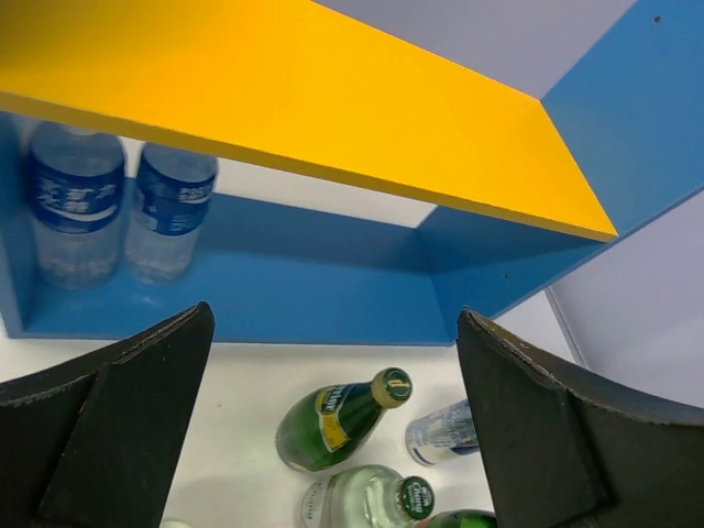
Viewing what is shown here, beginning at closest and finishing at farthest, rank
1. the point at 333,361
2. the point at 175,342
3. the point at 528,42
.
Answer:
the point at 175,342 < the point at 333,361 < the point at 528,42

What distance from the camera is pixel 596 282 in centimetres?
80.5

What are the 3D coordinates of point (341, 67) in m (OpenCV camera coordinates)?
(-0.007, -0.155, 0.334)

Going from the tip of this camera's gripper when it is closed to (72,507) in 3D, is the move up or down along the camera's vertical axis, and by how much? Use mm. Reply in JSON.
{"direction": "down", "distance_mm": 26}

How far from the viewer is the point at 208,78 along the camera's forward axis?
0.255 m

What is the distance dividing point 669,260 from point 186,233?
29.31 inches

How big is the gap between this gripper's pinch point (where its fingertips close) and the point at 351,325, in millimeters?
397

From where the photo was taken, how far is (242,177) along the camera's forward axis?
59.4cm

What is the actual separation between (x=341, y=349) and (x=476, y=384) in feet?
1.347

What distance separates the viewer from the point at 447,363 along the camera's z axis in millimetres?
596

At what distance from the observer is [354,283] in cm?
58.2

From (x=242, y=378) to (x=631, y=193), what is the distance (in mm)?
428

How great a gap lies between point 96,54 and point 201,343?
7.13 inches

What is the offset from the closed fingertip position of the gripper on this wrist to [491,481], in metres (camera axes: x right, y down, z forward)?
(0.043, 0.039, -0.036)

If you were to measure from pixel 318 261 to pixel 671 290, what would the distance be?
1.910 ft

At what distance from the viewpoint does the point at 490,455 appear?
0.372 ft

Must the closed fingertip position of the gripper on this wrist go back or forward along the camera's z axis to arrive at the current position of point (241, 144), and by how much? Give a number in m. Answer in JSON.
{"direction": "forward", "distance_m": 0.091}

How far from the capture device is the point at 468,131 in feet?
1.242

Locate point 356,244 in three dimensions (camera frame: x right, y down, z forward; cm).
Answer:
(0.9, -3.2, 62.2)

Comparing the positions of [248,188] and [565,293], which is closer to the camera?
[248,188]

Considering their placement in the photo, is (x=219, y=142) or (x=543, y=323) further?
(x=543, y=323)

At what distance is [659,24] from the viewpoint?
0.400m

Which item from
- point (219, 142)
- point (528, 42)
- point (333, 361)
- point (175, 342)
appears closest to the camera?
point (175, 342)

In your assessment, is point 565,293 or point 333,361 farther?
point 565,293

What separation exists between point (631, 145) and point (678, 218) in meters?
0.392

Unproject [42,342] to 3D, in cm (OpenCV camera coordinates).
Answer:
(-27.7, 6.8, 38.2)

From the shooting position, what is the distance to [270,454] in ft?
1.391
